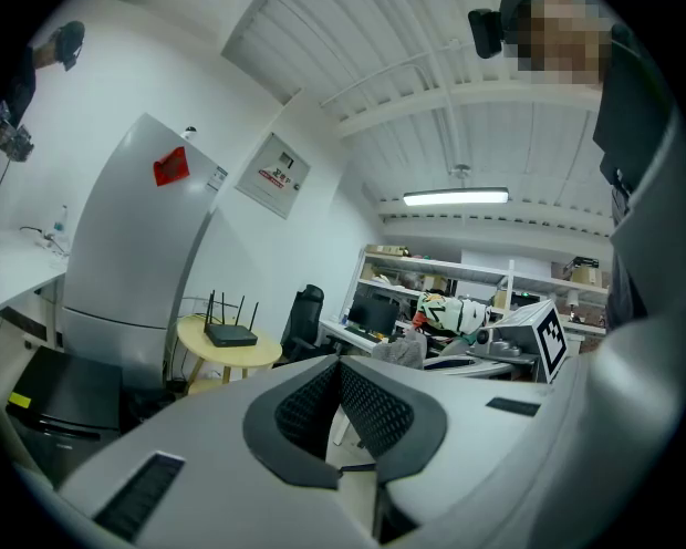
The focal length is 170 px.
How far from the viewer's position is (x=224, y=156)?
905 millimetres

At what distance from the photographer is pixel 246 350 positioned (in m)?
0.754

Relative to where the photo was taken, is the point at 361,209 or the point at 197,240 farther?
the point at 361,209

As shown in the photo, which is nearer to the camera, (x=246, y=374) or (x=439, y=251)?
(x=246, y=374)

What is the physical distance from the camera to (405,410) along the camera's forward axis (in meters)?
0.051

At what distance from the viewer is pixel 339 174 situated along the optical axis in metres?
1.761

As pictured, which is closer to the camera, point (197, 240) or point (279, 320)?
point (197, 240)

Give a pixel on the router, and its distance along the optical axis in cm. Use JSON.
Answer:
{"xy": [230, 335], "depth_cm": 74.3}

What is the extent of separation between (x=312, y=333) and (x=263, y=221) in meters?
1.329

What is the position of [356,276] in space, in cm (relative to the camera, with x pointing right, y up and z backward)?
(22.0, -2.7, -264.5)

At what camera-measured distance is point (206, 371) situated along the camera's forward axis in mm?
952

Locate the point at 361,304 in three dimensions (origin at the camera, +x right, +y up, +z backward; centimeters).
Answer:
(24.4, -40.8, -220.5)

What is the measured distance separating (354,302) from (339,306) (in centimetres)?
35.9

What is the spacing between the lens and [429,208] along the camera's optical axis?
2694mm

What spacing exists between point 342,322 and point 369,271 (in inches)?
35.14

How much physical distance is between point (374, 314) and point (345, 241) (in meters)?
1.113

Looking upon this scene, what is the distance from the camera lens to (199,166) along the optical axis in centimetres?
56.2

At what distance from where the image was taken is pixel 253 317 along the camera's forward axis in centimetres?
95.7
